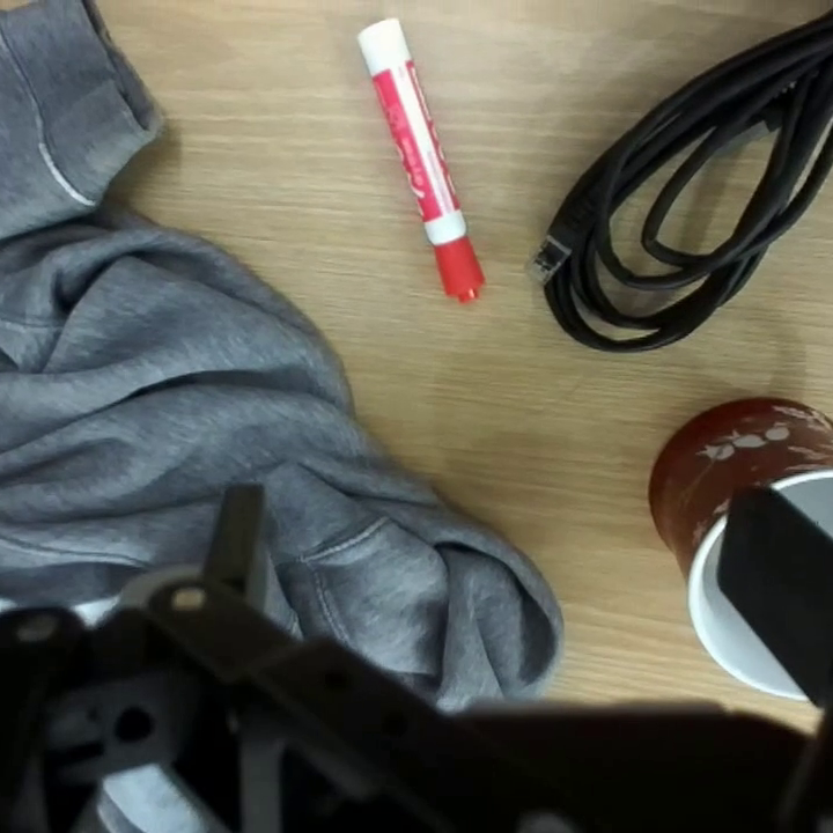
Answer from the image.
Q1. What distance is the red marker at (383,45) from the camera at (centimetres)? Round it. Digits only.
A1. 34

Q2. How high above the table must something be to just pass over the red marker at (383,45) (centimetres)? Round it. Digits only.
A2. 2

